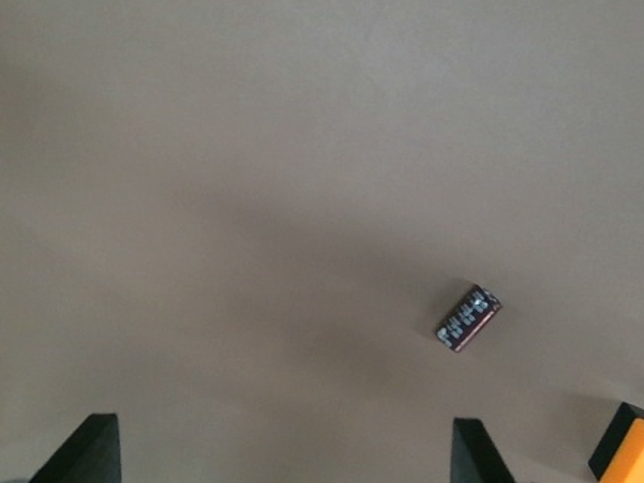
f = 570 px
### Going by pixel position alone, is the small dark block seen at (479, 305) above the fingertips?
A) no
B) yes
B)

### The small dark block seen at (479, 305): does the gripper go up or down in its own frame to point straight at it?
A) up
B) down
B)

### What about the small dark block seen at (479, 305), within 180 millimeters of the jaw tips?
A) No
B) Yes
A)

